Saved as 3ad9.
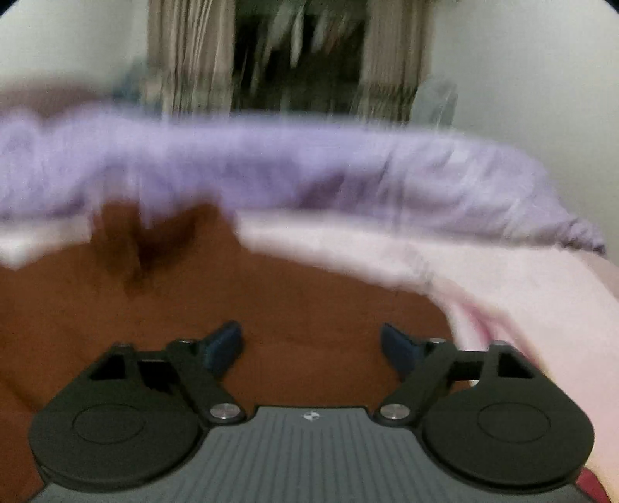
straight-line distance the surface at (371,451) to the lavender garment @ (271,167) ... 1.3 feet.
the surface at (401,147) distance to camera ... 1.8 feet.
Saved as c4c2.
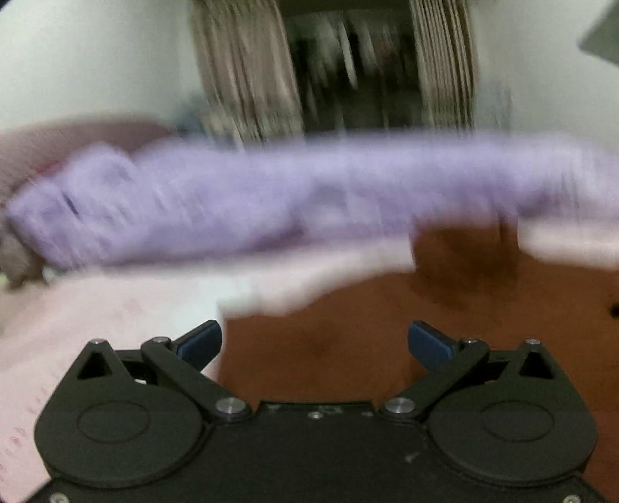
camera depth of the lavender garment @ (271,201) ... 1.4 feet.
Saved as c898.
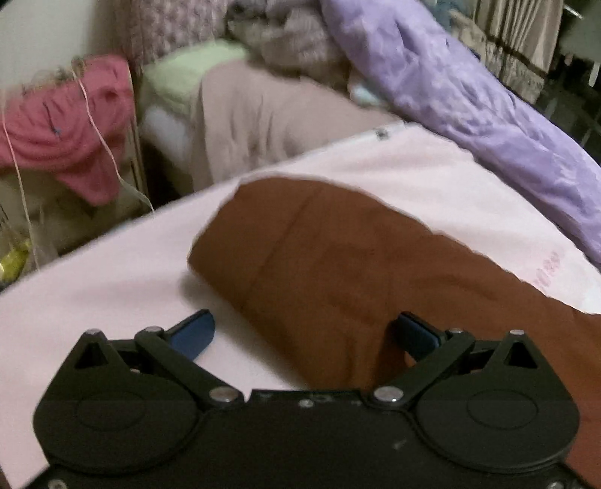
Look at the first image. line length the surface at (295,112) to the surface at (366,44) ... 4.4 feet.
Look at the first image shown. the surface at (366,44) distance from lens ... 6.3 feet.
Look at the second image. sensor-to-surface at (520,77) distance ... 5.0 feet.
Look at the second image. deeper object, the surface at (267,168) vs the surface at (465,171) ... The surface at (267,168).
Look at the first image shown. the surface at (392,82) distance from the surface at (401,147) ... 6.7 feet.
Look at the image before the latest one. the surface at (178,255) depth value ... 1.3 feet.
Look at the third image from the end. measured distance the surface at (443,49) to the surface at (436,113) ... 2.2 feet.
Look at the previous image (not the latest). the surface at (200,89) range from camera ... 7.2 feet.
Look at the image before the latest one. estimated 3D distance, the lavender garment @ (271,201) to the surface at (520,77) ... 7.7 feet.
